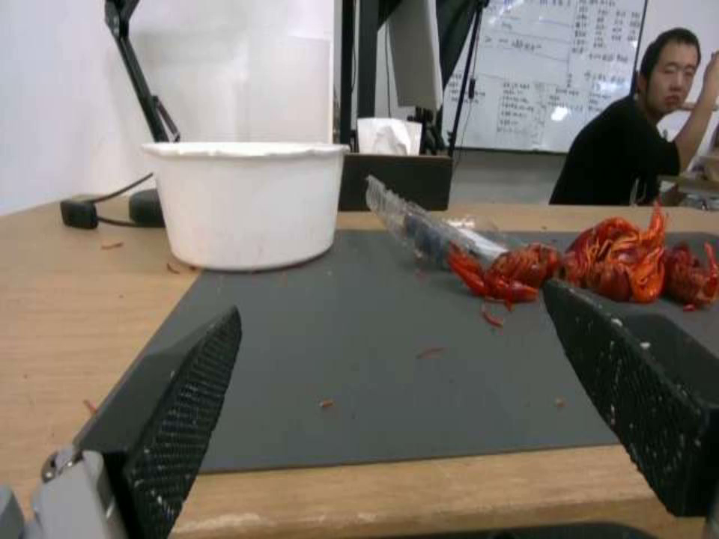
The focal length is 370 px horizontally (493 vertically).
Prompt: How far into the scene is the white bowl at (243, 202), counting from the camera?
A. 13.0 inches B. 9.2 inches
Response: A

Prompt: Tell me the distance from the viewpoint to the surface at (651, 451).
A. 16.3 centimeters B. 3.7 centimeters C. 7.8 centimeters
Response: C

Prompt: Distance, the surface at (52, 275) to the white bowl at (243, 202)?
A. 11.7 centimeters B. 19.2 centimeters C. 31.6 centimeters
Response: B

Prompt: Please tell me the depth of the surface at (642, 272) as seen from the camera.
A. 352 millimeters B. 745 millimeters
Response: A

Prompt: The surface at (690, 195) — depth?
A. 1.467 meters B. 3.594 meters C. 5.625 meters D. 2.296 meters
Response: A

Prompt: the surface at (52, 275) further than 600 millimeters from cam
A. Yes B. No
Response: B

